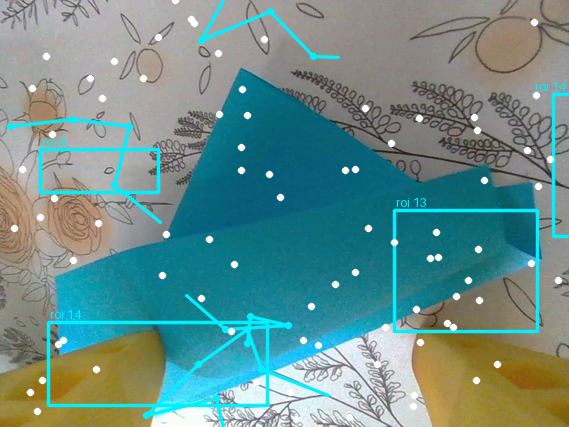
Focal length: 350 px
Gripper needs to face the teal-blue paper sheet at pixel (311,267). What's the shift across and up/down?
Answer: right by 5 millimetres; up by 25 millimetres
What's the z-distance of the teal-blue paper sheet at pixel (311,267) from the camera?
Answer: 83 millimetres
